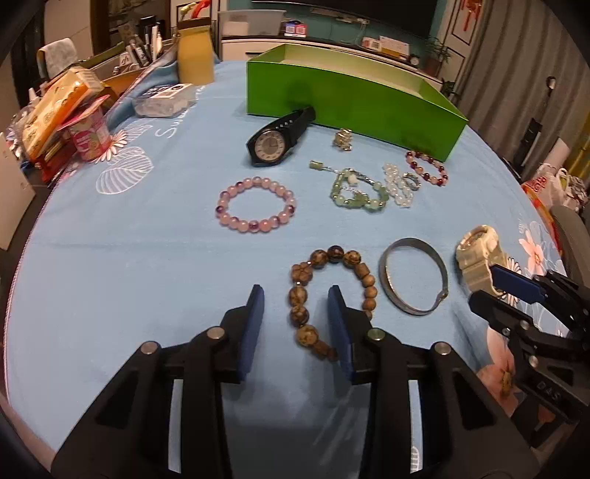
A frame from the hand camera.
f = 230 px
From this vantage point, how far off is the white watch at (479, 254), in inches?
5 inches.
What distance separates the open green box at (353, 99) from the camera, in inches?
9 inches.
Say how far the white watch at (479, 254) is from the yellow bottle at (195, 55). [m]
0.47 meters.
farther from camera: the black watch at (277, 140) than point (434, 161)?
Nope.
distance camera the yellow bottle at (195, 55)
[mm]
273 millimeters.
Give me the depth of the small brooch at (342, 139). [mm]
221 millimeters.
